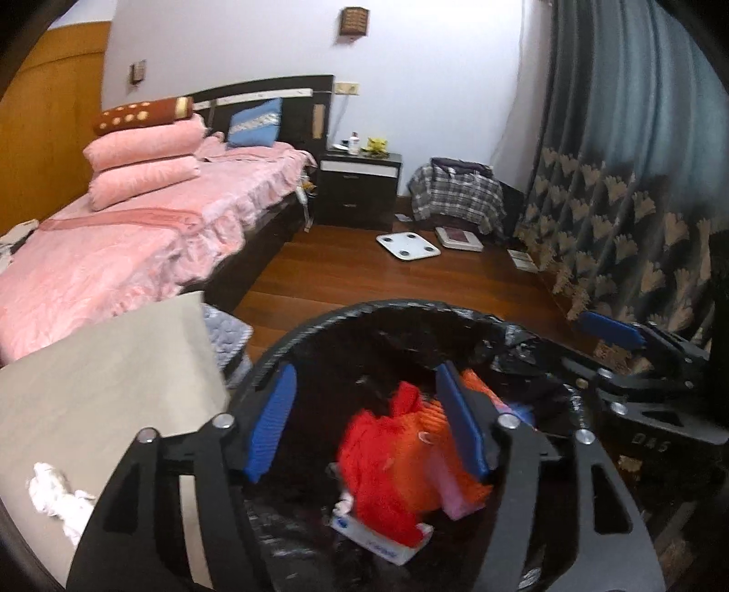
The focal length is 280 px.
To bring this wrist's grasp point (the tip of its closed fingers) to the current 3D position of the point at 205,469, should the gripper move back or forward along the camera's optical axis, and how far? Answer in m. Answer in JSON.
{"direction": "back", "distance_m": 0.079}

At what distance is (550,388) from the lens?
235 mm

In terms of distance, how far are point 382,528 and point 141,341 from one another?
1.132ft

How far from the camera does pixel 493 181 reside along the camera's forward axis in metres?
1.63

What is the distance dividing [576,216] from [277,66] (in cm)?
220.1

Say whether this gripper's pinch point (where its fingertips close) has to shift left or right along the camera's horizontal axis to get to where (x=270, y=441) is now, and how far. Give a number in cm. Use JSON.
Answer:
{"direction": "left", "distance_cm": 3.2}

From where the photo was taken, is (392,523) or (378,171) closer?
(392,523)

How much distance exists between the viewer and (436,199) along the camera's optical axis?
5.567 ft

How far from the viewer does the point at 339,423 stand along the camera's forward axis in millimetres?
307

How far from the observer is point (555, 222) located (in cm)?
132.7

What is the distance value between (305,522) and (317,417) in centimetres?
13.1

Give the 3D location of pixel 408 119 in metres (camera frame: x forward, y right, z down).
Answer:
(1.646, 0.294, -1.253)

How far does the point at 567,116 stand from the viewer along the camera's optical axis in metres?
1.00

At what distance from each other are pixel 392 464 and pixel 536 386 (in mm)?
185

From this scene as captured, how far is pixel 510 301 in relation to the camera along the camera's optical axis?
51.19 inches

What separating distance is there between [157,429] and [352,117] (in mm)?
2052

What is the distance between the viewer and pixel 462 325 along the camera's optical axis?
12.68 inches

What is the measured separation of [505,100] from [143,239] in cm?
220.8

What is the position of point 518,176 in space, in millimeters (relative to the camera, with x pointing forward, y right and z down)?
(1732, 1139, -923)

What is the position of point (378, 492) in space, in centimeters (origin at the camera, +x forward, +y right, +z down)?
(25.4, 1.3, 21.1)

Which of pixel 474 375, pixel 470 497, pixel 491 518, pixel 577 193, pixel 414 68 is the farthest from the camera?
pixel 414 68

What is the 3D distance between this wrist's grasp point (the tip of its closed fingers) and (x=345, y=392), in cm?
20.4

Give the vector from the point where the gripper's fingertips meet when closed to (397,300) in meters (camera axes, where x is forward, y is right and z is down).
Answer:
(0.204, 0.037, -0.034)

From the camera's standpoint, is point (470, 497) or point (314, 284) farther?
point (314, 284)

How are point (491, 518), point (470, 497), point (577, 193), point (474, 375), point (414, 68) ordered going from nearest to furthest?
point (491, 518)
point (470, 497)
point (474, 375)
point (577, 193)
point (414, 68)

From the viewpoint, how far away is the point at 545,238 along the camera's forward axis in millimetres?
1431

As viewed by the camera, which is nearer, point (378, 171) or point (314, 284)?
point (314, 284)
